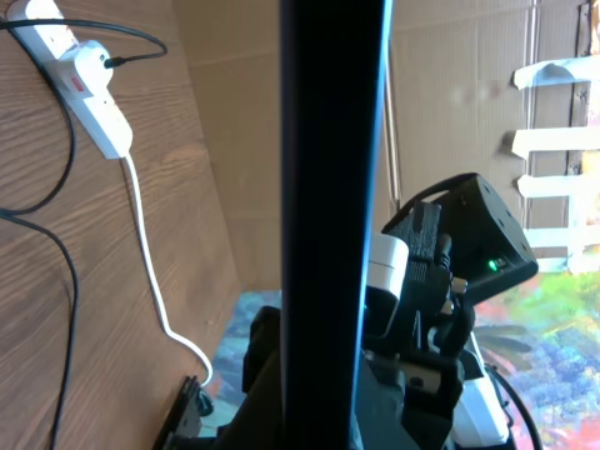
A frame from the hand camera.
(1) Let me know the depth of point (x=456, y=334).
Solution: Approximately 25.4 centimetres.
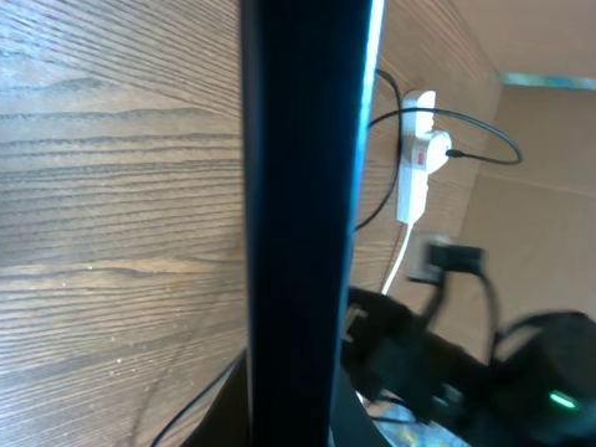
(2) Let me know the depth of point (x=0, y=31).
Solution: Approximately 19.4 centimetres.
